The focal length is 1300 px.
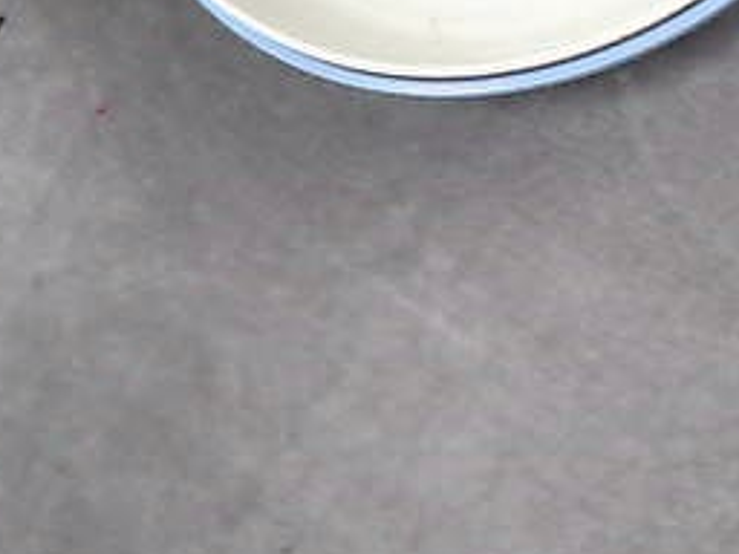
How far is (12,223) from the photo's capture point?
1.155ft

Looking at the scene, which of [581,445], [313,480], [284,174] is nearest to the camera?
[581,445]

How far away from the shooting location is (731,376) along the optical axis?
0.27m

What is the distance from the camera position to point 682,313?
0.28 meters

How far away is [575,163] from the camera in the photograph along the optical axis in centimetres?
29.7

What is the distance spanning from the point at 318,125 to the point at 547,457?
101mm

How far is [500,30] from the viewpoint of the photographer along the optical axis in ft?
0.99

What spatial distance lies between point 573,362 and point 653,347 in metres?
0.02

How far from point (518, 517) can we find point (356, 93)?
0.11 metres

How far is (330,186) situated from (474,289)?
0.05m

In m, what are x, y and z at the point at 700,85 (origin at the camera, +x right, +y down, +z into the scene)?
(0.073, -0.042, 0.289)

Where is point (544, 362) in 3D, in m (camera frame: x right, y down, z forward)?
(0.039, 0.019, 0.289)

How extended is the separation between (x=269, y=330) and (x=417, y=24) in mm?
81

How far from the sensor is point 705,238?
28.1 cm

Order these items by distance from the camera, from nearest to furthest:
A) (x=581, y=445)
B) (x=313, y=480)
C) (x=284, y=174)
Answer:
(x=581, y=445)
(x=313, y=480)
(x=284, y=174)

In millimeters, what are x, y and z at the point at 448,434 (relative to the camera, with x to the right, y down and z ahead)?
(18, 36, 294)

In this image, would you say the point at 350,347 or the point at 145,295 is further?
the point at 145,295

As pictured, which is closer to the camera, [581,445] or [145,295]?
[581,445]

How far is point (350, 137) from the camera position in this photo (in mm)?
320

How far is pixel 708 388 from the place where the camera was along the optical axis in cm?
27.4

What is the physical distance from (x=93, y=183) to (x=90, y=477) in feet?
0.25

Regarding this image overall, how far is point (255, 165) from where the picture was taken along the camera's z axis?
329mm

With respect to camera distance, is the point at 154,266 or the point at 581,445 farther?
the point at 154,266
